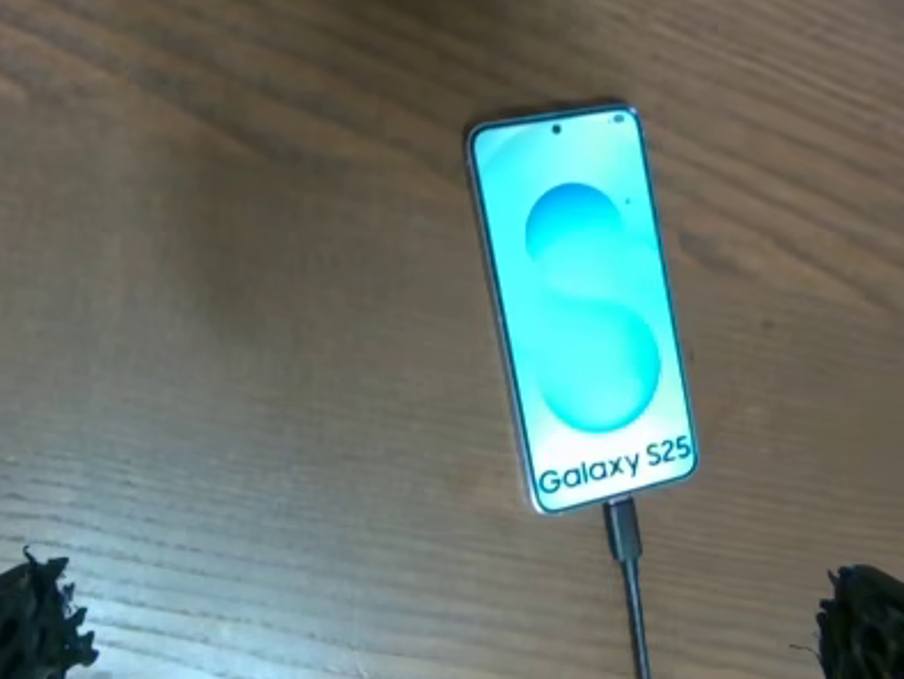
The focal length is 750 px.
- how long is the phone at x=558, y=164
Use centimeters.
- 14.4 centimeters
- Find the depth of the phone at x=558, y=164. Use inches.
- 10.8 inches
